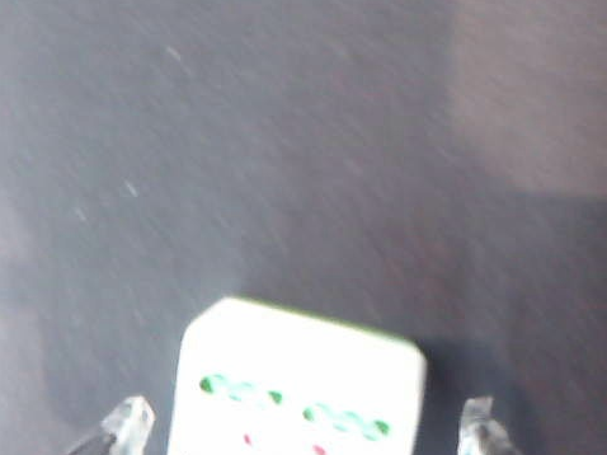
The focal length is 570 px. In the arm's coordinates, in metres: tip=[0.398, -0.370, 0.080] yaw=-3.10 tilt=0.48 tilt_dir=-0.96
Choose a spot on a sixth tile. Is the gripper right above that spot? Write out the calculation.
Sixth tile: at (297, 407)
Going straight down, the gripper lands at: (322, 396)
Error right in the picture ≈ -0.005 m
Error up in the picture ≈ -0.002 m
Picture right, in the arm's axes = (cos(yaw), sin(yaw)) = (cos(-3.10), sin(-3.10)) = (-0.999, -0.042)
Picture up, in the arm's axes = (-sin(yaw), cos(yaw)) = (0.042, -0.999)
Move = error right × picture right + error up × picture up = -0.005 × (-0.999, -0.042) + (-0.002) × (0.042, -0.999) = (0.005, 0.002) m
New position = tip + move = (0.398, -0.370) + (0.005, 0.002) = (0.403, -0.368) m
Distance to move = √(0.005² + 0.002²) = 0.005 m
Lined up (within 0.02 m)? 0.005 < 0.02, so yes
